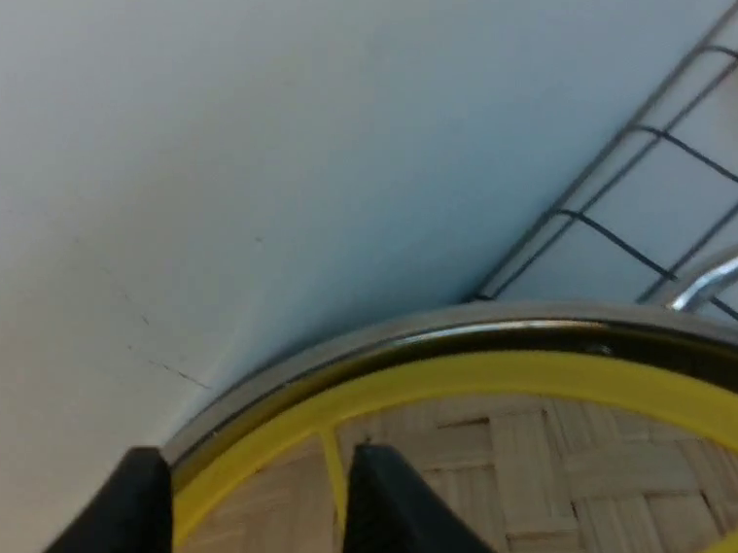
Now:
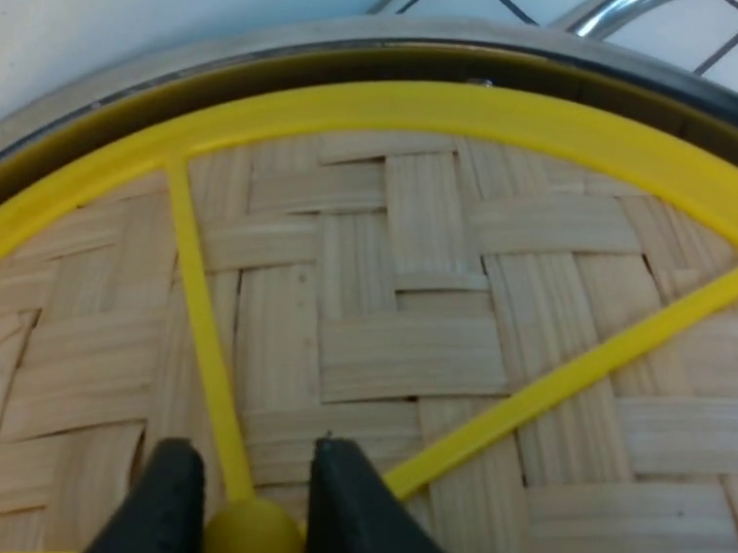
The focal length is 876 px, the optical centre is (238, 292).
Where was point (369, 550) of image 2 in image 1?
on the gripper
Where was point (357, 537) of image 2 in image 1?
on the gripper
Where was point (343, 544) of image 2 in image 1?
on the gripper
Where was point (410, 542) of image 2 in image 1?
on the gripper
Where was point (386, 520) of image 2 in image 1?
on the gripper
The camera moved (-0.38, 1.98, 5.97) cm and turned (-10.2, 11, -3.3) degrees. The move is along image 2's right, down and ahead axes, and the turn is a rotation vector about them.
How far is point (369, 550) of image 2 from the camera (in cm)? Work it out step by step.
Same point in image 1: it moves with the camera, so can't triangulate
Estimated depth ≈ 8.7 cm
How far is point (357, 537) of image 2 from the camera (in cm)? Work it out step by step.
Same point in image 1: it moves with the camera, so can't triangulate
Estimated depth ≈ 8.9 cm
